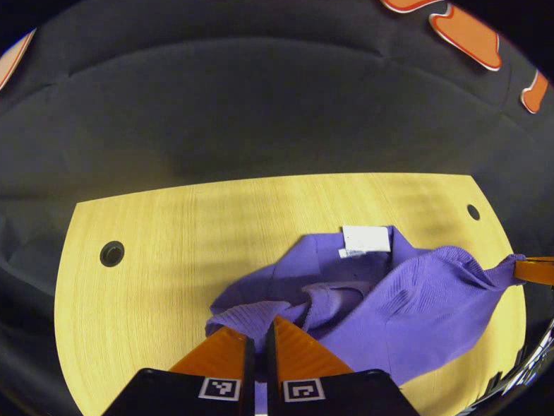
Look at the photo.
1. Identify the one closer to the camera: the spot at (404, 213) or the table located at (148, 280).
table located at (148, 280)
2. the spot at (380, 83) further than 20 inches from cam
Write 1 for yes and 0 for no.
0
3. Let me check the distance from the spot at (380, 83) to the table located at (148, 280). Report lengths in inches. Digits only.
18.4
